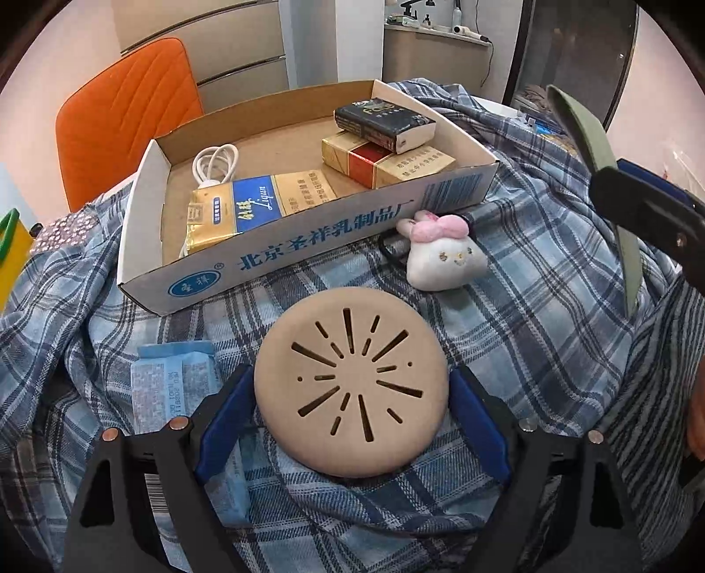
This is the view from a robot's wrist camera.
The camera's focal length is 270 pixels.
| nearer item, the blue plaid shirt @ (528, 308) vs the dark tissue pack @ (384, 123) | The blue plaid shirt. |
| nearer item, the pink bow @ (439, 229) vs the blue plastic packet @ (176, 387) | The blue plastic packet. |
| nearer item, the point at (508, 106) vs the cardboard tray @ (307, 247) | The cardboard tray @ (307, 247). |
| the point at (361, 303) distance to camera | 11.5 cm. |
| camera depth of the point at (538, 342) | 12.4 cm. |
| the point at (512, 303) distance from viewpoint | 13.7 cm. |
